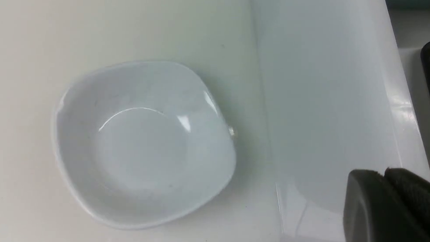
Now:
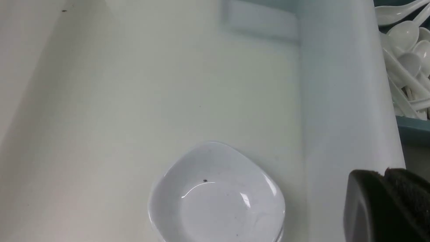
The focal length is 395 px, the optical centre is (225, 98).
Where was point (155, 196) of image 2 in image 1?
[61, 138]
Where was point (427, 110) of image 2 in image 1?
out of view
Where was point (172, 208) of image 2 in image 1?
[88, 149]
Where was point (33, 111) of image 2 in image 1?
out of view
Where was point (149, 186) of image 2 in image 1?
[49, 125]
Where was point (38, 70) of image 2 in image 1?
out of view
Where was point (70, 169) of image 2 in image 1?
out of view
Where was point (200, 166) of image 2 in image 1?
[118, 85]
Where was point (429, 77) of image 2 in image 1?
out of view
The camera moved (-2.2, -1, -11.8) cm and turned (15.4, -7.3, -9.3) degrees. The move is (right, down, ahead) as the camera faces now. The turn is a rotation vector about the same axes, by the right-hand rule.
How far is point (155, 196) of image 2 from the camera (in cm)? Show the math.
Same point in image 1: (61, 138)
Lens distortion: small
With the camera's turn undone = (61, 138) rotated by (-15.4, 7.3, 9.3) degrees = (97, 222)
Shift in x = 97 - 155 = -58 px
Pixels from centre = 97 - 225 = -128 px
Depth = (focal length × move right - pixels from centre × move ahead) / shift = (395 × (-2.2) - (-128) × (-11.8)) / (-58) = (-869 - 1510.4) / (-58) = -2379.4 / (-58) = 41.0 cm
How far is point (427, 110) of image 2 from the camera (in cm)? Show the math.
Same point in image 1: out of view, so can't triangulate
Depth ≈ 53.4 cm
